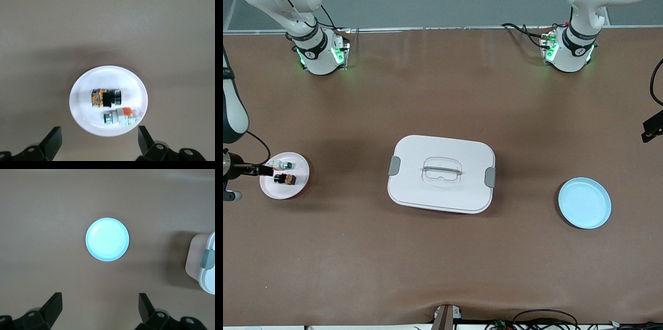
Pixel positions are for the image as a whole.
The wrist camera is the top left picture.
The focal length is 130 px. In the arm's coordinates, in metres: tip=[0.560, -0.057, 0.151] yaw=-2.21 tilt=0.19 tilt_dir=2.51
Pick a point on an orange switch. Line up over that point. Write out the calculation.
Orange switch: pixel (105, 97)
Where the gripper would land: (102, 86)
Gap right in the image ≈ 0.006 m
Gap up in the image ≈ -0.017 m
Image right, in the arm's axes = (cos(yaw), sin(yaw)) = (cos(-2.21), sin(-2.21)) = (-0.597, -0.803)
Image up, in the arm's axes = (-sin(yaw), cos(yaw)) = (0.803, -0.597)
Move = gap right × image right + gap up × image up = 0.006 × (-0.597, -0.803) + (-0.017) × (0.803, -0.597) = (-0.017, 0.005) m
New position = tip + move = (0.560, -0.057) + (-0.017, 0.005) = (0.543, -0.052) m
Length of the move = √((-0.017)² + 0.005²) = 0.018 m
Lined up before moving (within 0.02 m)? 0.018 < 0.02, so yes
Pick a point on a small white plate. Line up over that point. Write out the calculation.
Small white plate: pixel (111, 77)
Where the gripper would land: (102, 86)
Gap right in the image ≈ 0.020 m
Gap up in the image ≈ 0.023 m
Image right, in the arm's axes = (cos(yaw), sin(yaw)) = (cos(-2.21), sin(-2.21)) = (-0.597, -0.803)
Image up, in the arm's axes = (-sin(yaw), cos(yaw)) = (0.803, -0.597)
Move = gap right × image right + gap up × image up = 0.020 × (-0.597, -0.803) + 0.023 × (0.803, -0.597) = (0.007, -0.030) m
New position = tip + move = (0.560, -0.057) + (0.007, -0.030) = (0.567, -0.087) m
Length of the move = √(0.007² + (-0.030)²) = 0.031 m
Lined up before moving (within 0.02 m)? 0.031 ≥ 0.02, so no
